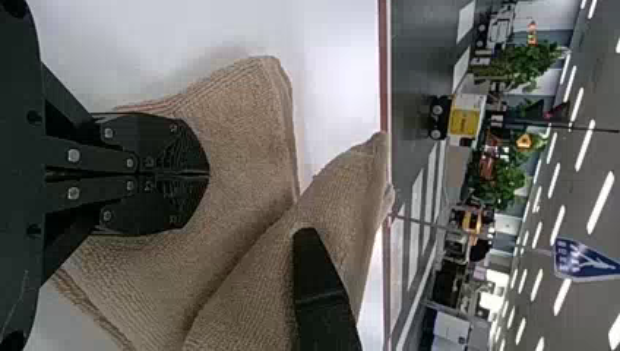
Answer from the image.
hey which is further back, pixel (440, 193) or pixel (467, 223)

pixel (467, 223)

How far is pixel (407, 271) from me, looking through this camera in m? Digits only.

4.62

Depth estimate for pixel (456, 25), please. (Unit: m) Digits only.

4.65

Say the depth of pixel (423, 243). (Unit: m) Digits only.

5.24

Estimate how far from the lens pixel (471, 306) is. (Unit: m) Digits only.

8.65

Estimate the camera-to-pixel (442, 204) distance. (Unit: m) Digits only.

6.13

